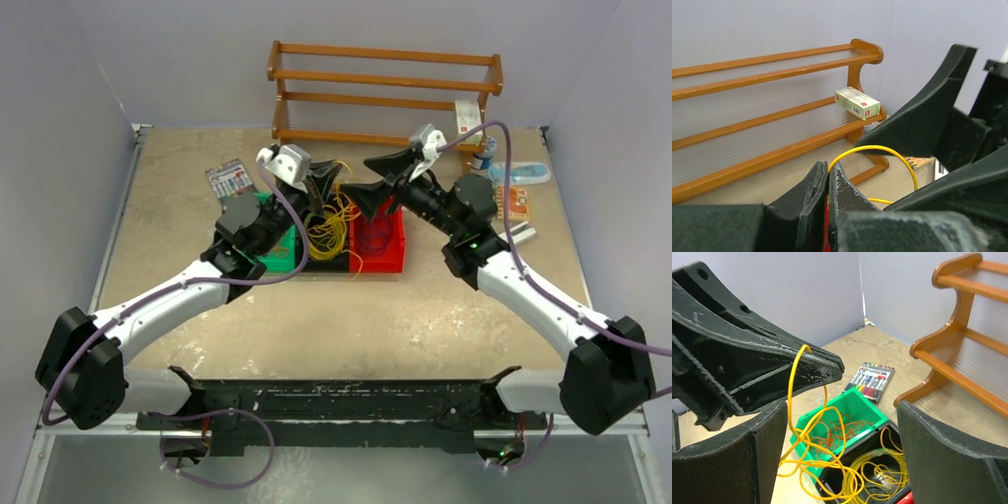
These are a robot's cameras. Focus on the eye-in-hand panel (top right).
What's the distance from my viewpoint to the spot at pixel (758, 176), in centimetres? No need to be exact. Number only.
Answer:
57
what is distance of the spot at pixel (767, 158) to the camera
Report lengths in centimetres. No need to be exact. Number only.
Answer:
41
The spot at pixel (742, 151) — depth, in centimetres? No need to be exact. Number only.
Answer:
52
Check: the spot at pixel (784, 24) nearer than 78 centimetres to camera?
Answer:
Yep.
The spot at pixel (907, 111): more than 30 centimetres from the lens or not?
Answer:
Nope.
